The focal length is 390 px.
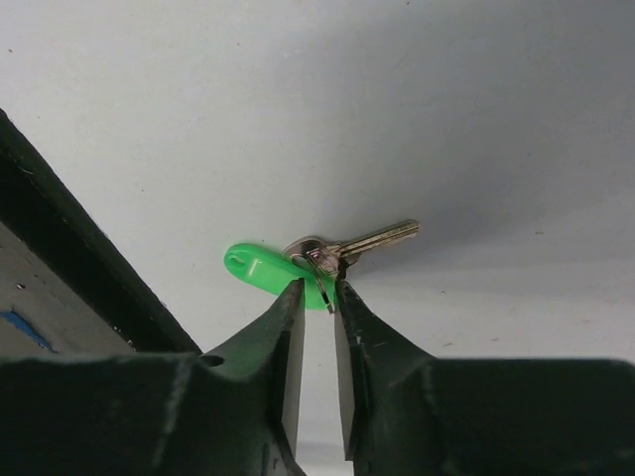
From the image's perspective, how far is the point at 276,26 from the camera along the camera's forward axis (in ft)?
0.307

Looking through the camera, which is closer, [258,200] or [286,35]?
[286,35]

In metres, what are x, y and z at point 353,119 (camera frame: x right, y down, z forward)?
(0.009, -0.034, 0.109)

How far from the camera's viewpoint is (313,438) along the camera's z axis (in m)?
0.329

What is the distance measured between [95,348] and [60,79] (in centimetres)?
18.6

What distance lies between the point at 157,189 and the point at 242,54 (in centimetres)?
6.3

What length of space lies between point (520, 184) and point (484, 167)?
13mm

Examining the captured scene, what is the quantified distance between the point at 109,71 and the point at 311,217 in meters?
0.075

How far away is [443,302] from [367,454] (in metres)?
0.109

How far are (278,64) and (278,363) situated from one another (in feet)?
0.243

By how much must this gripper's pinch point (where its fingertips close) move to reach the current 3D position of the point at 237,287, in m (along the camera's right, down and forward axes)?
(-0.038, 0.004, 0.029)

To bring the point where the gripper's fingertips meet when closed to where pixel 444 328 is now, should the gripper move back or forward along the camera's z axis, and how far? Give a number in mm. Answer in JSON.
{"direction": "forward", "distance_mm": 31}

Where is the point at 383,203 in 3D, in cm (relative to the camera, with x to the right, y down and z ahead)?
(2.0, -1.2, 13.0)

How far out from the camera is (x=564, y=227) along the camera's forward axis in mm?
127

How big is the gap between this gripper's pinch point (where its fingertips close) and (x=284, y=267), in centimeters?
1.5

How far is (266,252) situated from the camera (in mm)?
152

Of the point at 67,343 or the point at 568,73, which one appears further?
the point at 67,343

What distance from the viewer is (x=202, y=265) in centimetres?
17.0

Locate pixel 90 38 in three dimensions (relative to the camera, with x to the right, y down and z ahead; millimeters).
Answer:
(-62, -54, 102)

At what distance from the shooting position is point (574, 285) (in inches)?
5.81

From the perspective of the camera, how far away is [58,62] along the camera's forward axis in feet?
0.357

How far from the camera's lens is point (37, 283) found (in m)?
0.196

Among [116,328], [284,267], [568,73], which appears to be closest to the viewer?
[568,73]

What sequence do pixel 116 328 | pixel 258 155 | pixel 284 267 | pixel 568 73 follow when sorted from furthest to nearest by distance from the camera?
pixel 116 328
pixel 284 267
pixel 258 155
pixel 568 73

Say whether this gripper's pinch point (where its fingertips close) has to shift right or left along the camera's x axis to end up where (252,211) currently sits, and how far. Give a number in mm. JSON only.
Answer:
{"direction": "left", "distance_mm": 24}

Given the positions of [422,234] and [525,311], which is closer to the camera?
[422,234]

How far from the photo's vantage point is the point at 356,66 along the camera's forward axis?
9.8 centimetres
